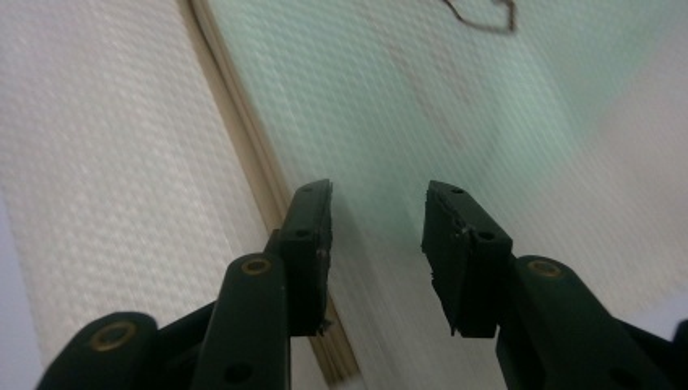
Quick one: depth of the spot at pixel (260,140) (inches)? approx. 5.4 inches
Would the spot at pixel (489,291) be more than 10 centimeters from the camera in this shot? nope
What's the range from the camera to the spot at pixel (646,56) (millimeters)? approx. 168 millimeters
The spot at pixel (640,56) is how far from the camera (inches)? approx. 6.6 inches
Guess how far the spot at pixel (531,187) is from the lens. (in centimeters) approx. 14.6 centimeters
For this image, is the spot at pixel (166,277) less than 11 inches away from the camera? yep
